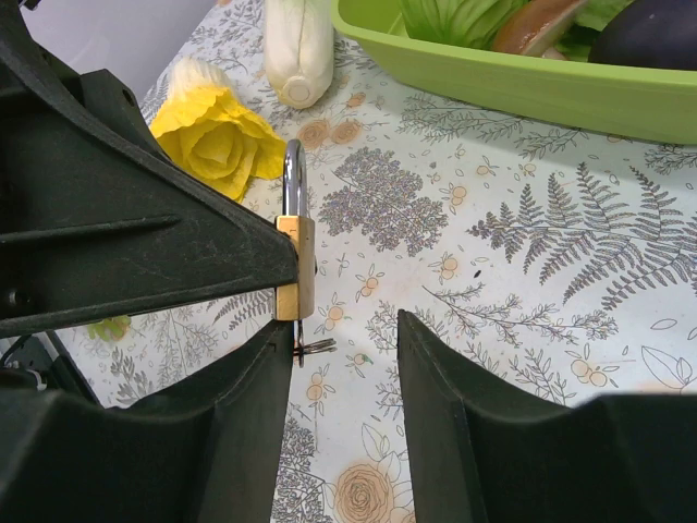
Prompt: I want to know the distance between the gripper fingertips and the white vegetable at column 298, row 37. [centimeters] Roughly is fine. Don't use digits.
Response: thirty-five centimetres

Prompt: How far to the side of the end effector does the eggplant at column 651, row 33 lie, in centimeters? Roughly is fine. Don't use digits.
Response: right: sixteen centimetres

Prompt: How much approach distance remains between the fingertips and the eggplant at column 651, row 33, in centimeters? Roughly is fine. Don't use digits.
Response: sixteen centimetres

